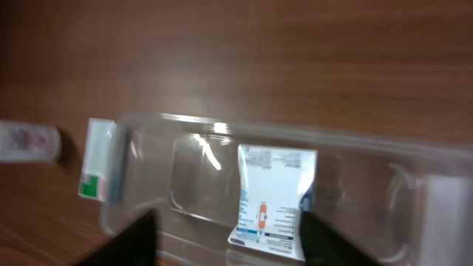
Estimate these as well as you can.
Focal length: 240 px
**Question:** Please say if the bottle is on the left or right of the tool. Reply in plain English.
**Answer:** Left for the bottle.

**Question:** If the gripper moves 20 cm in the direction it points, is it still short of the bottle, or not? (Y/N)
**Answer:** Y

